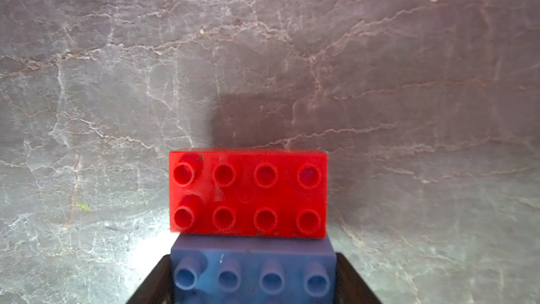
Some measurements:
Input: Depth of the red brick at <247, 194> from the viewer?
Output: 8.9 centimetres
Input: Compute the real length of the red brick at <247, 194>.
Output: 6.3 centimetres
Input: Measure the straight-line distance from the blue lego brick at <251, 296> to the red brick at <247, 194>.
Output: 3.6 centimetres
